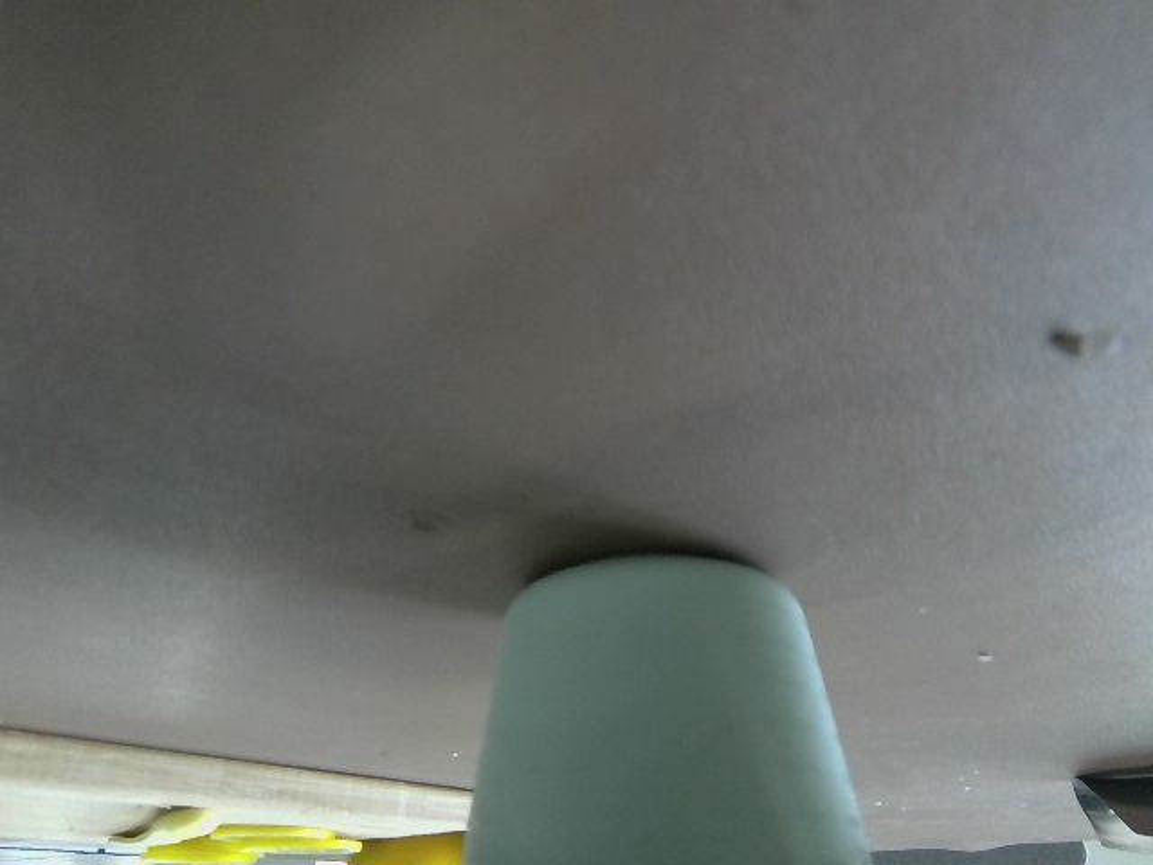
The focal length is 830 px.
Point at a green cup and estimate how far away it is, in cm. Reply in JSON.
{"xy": [662, 734], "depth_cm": 11.7}
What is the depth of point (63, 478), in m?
0.122
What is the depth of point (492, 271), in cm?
8.3
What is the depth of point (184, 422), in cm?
10.8
